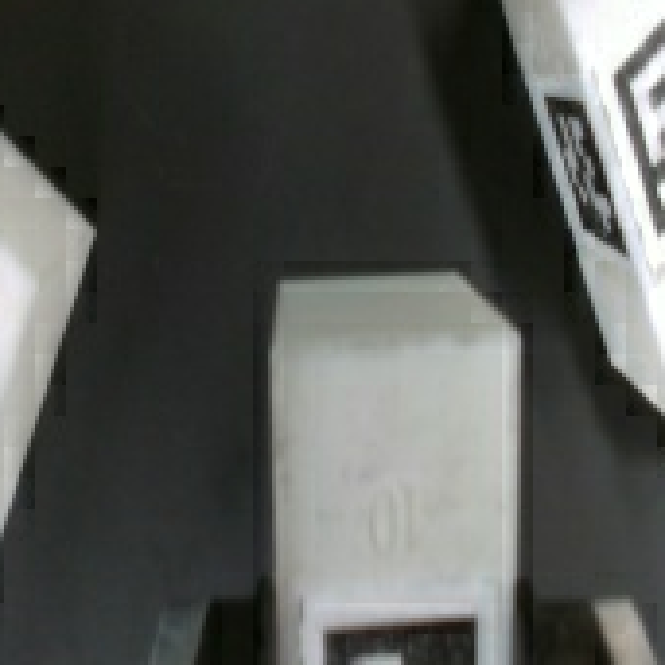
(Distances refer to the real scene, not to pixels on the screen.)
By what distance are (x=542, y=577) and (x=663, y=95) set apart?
0.075 meters

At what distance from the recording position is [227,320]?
143mm

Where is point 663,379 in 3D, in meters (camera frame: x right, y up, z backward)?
(0.065, -0.005, -0.120)

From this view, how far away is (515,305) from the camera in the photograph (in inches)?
5.73

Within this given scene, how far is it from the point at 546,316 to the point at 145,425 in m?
0.096

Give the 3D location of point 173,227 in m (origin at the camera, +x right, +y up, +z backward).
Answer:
(-0.036, 0.013, -0.140)

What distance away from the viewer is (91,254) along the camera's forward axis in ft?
0.459

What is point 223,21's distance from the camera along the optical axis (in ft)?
0.441

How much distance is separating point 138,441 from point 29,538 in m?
0.029

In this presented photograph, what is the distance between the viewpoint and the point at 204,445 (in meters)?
0.147

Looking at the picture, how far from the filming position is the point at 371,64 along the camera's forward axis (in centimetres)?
13.7

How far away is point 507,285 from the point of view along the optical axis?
0.475 feet

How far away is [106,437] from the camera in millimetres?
146

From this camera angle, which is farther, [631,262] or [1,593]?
[1,593]

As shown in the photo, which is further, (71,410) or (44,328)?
(71,410)

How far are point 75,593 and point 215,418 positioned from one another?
4.1 centimetres

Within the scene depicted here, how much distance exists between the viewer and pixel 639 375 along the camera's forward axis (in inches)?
5.10

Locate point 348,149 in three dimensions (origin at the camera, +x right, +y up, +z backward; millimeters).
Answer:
(4, 23, -139)

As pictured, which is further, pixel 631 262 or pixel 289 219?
pixel 289 219

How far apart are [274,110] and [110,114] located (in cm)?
3.5
